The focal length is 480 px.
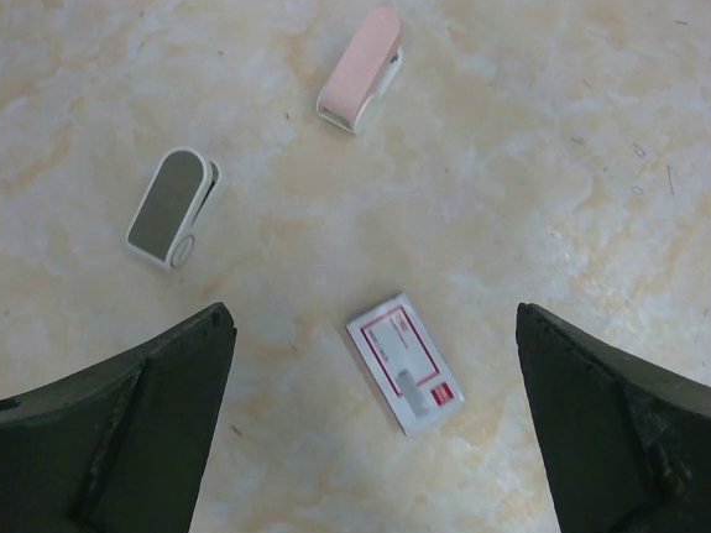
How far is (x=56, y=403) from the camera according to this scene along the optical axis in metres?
0.078

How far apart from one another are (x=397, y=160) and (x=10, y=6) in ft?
0.878

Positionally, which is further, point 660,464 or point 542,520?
point 542,520

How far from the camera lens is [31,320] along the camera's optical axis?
28.7 cm

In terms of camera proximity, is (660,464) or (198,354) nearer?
(660,464)

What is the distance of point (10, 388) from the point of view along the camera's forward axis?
283 millimetres

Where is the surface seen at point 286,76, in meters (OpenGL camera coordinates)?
(-0.043, 0.118, -0.298)

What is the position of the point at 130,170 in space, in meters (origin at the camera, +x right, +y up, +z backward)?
(-0.137, 0.059, -0.295)

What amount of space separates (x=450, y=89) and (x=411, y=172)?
5.9 centimetres

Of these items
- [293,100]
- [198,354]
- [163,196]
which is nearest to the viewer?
[198,354]

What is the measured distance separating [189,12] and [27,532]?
0.315 metres

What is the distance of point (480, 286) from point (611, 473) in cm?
19.5

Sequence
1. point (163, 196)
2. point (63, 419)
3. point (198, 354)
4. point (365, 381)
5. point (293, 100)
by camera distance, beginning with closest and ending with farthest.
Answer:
point (63, 419), point (198, 354), point (163, 196), point (365, 381), point (293, 100)

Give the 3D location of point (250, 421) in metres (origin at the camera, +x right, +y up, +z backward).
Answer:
(-0.059, -0.087, -0.276)

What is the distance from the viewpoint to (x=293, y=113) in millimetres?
295

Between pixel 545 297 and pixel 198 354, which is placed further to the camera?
pixel 545 297

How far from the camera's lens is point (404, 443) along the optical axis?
271mm

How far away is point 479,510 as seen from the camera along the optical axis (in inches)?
10.47

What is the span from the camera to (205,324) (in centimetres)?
12.9

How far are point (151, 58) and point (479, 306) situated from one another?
0.831ft

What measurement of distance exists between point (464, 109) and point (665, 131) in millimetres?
125

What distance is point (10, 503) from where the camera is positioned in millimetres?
64

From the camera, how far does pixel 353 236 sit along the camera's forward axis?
28.5 cm
